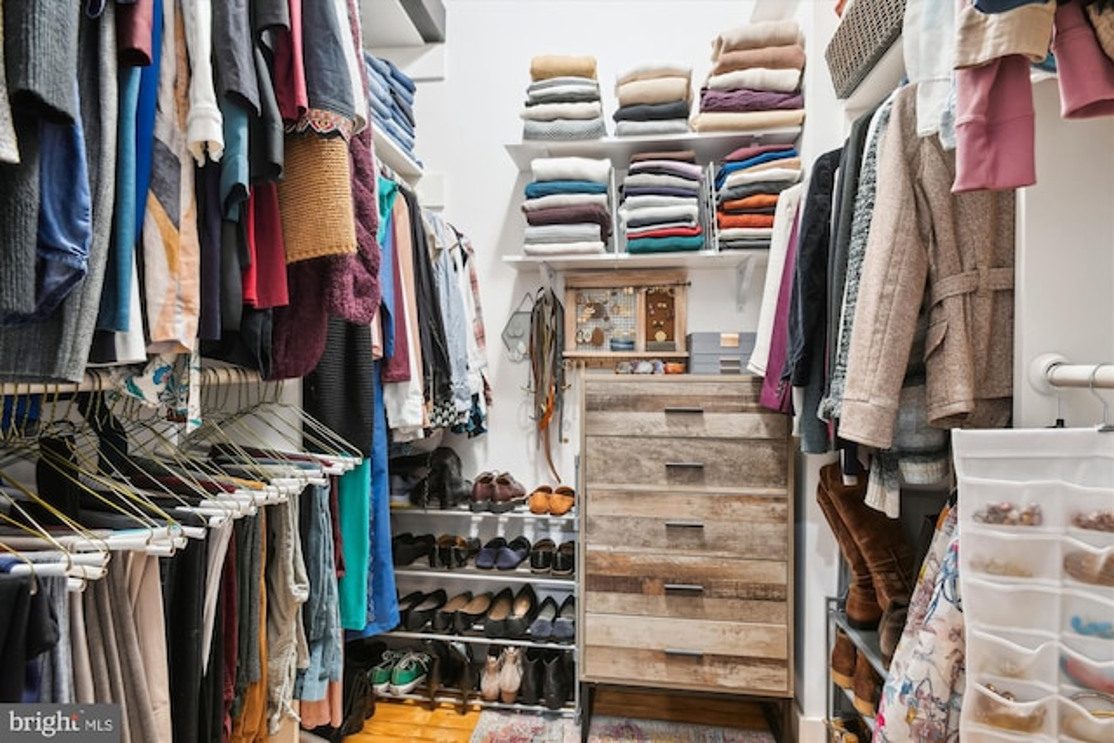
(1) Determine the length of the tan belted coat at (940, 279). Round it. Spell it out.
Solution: Sixty-four centimetres
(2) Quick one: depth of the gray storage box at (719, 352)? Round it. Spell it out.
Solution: Two hundred thirty-one centimetres
